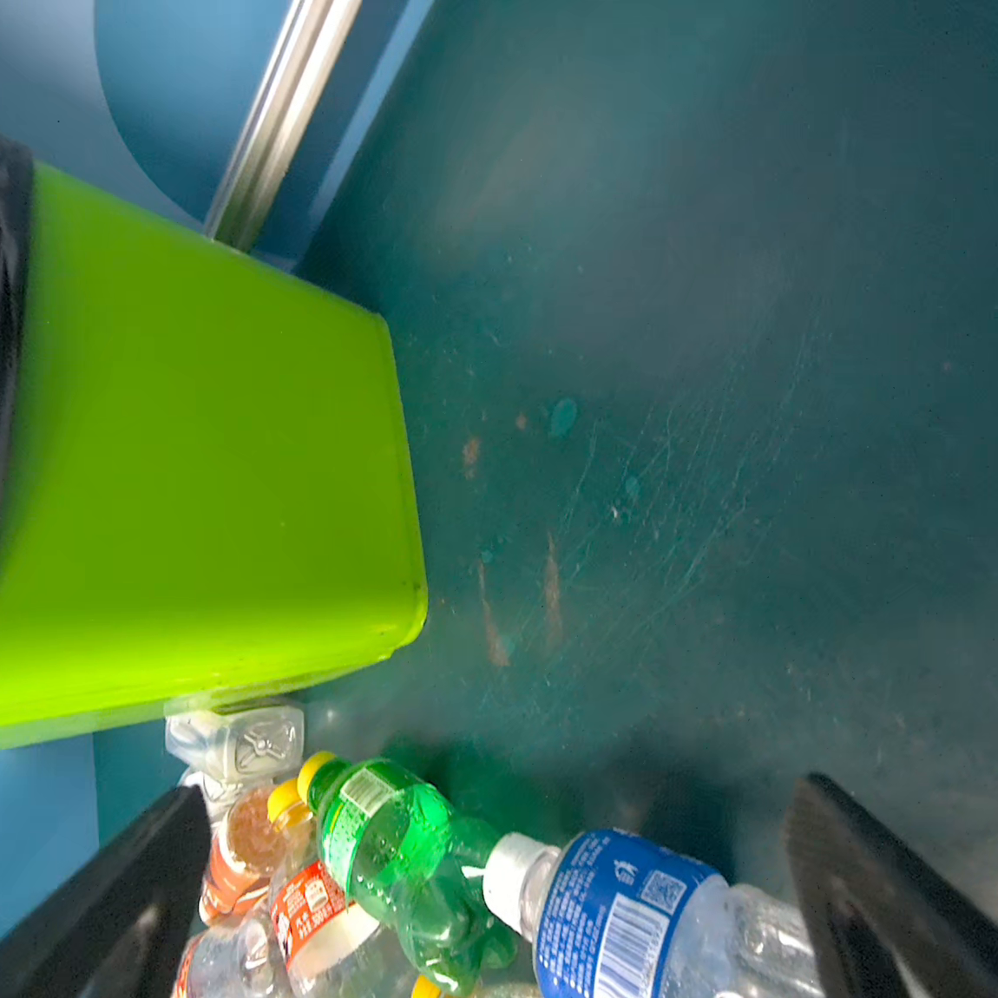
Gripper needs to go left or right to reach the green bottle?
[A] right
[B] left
B
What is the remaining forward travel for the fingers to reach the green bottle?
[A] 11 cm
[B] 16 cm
A
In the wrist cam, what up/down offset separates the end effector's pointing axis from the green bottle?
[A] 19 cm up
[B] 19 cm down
B
